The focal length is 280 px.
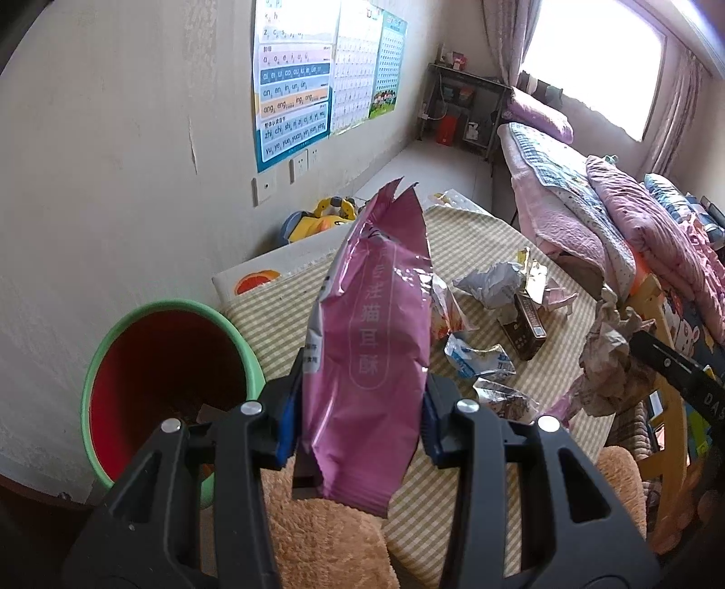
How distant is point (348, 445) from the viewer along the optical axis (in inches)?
3.11

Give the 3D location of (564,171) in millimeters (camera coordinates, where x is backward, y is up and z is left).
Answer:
(-895, 490, -884)

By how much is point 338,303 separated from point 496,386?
22.6cm

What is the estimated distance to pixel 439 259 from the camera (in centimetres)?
42.3

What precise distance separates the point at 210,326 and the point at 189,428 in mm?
243

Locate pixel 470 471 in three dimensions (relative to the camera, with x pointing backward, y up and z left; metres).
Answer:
(-0.052, -0.045, -0.026)

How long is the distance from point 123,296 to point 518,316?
68.0cm

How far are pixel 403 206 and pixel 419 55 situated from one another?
6.666ft

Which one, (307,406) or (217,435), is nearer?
(217,435)

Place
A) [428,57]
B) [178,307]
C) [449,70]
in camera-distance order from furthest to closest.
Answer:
[449,70] > [428,57] > [178,307]

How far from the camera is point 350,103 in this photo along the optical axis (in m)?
0.953

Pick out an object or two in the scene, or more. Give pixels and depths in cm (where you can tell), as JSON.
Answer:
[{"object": "tan plush toy", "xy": [316, 534]}, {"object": "wad", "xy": [606, 362]}, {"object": "pink snack bag", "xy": [371, 343], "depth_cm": 9.6}]

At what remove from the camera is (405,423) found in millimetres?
82

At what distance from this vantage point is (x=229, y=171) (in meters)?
0.573

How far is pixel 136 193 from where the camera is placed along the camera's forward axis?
1.181ft

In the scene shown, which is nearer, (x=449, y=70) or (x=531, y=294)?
(x=531, y=294)

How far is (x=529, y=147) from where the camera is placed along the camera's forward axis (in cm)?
105.6

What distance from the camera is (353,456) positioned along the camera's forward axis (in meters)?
0.077
